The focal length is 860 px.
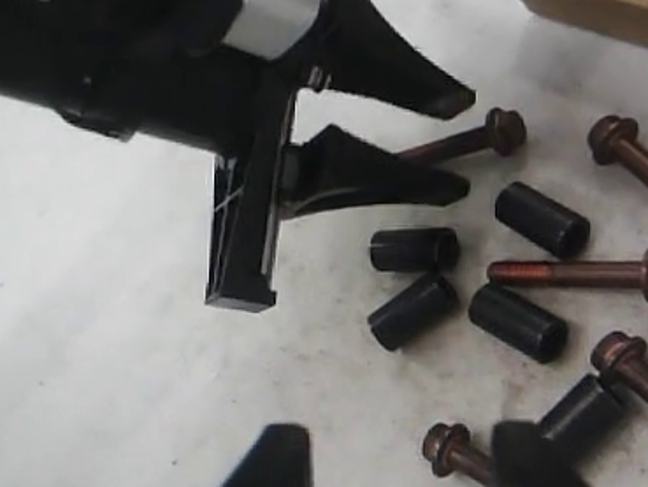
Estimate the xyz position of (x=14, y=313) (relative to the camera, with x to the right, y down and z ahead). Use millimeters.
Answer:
(-180, 41, 524)

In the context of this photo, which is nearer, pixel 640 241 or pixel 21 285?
pixel 640 241

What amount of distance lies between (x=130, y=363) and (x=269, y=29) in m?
0.254

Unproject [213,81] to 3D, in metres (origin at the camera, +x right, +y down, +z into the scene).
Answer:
(-0.035, -0.052, 0.282)

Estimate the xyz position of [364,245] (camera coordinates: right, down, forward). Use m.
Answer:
(0.018, 0.001, 0.377)

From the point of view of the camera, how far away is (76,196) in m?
0.531

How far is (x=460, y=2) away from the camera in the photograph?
39.4cm

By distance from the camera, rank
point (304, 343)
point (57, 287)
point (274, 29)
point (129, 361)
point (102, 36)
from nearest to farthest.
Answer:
point (274, 29)
point (102, 36)
point (304, 343)
point (129, 361)
point (57, 287)

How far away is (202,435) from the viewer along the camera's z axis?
1.297 ft

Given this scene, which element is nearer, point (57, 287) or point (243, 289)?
point (243, 289)

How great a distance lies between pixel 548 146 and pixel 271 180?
4.63 inches

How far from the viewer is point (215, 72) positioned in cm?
28.1

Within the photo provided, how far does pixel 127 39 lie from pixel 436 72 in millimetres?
118

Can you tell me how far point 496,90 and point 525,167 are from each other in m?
0.043

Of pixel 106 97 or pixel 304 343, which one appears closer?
pixel 106 97

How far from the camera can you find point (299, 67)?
29.8 cm

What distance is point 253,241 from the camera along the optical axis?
0.287 metres

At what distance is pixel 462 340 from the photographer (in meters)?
0.328

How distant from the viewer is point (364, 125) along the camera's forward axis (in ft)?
1.323

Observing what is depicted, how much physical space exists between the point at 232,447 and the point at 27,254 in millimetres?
226

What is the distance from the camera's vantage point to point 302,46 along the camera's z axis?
303 millimetres

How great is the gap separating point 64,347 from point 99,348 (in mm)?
31

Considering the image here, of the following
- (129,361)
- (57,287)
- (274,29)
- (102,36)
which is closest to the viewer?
(274,29)
